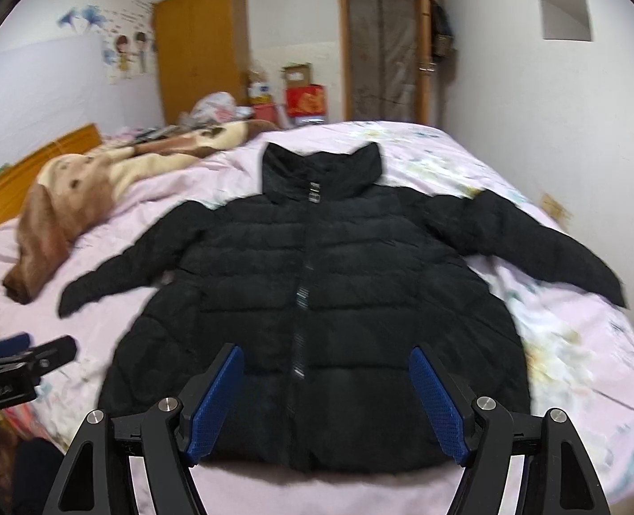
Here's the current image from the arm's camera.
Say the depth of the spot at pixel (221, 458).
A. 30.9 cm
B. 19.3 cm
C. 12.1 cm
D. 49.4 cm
B

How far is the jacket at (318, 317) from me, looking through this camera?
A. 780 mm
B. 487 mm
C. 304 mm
C

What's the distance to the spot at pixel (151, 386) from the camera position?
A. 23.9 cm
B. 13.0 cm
A

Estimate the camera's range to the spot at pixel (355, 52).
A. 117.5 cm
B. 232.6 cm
B

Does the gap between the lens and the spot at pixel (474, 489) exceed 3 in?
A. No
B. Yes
A

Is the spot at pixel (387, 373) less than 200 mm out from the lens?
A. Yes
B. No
B

